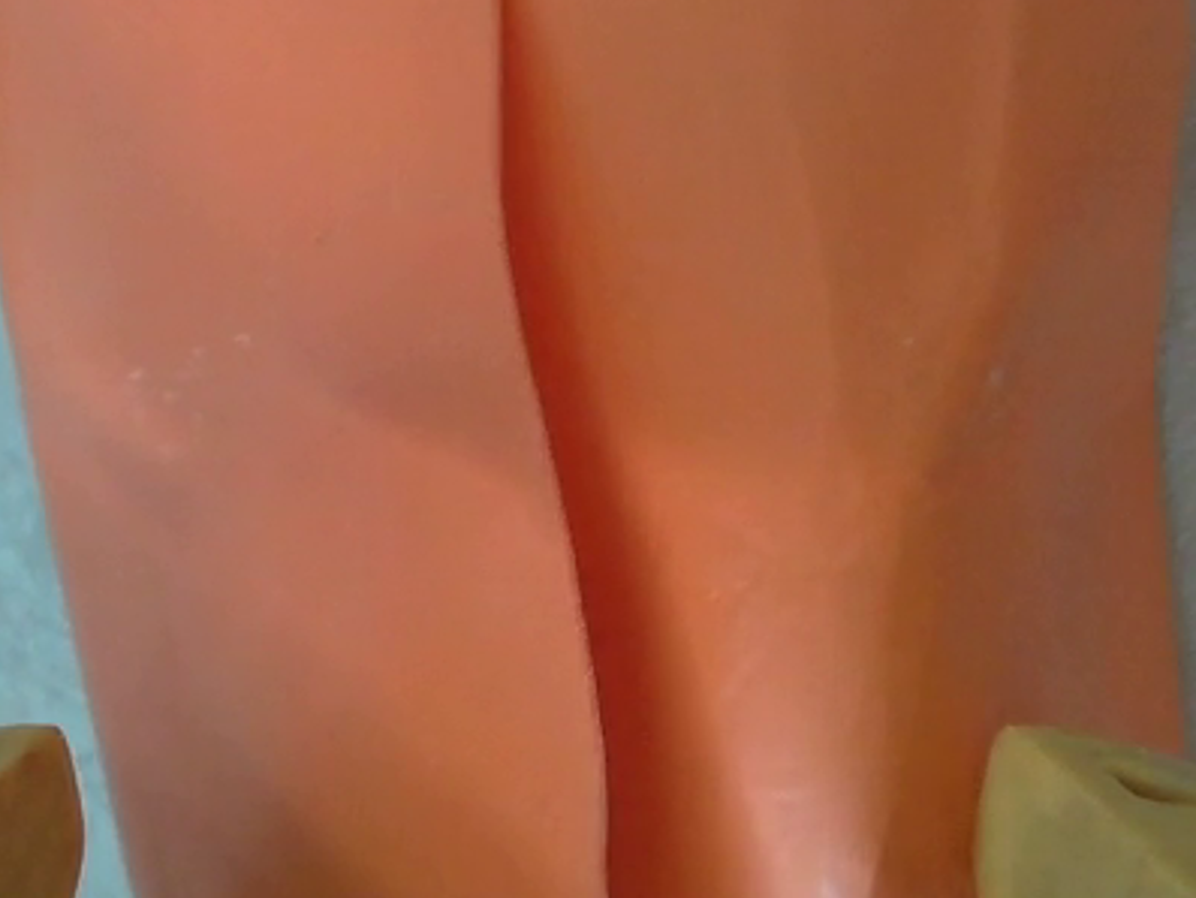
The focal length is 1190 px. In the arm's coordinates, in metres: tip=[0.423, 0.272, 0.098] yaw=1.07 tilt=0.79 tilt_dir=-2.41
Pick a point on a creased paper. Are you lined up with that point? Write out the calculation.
Creased paper: at (769, 242)
Going straight down, the gripper lands at: (657, 706)
Offset right in the image ≈ 0.006 m
Offset up in the image ≈ 0.041 m
Image right, in the arm's axes = (cos(yaw), sin(yaw)) = (cos(1.07), sin(1.07)) = (0.480, 0.877)
Image up, in the arm's axes = (-sin(yaw), cos(yaw)) = (-0.877, 0.480)
Move = offset right * image right + offset up * image up = 0.006 * (0.480, 0.877) + 0.041 * (-0.877, 0.480) = (-0.033, 0.025) m
Goal = tip + move = (0.423, 0.272) + (-0.033, 0.025) = (0.390, 0.297) m
Length of the move = sqrt((-0.033)^2 + 0.025^2) = 0.041 m
Lined up (within 0.02 m)? 0.041 >= 0.02, so no
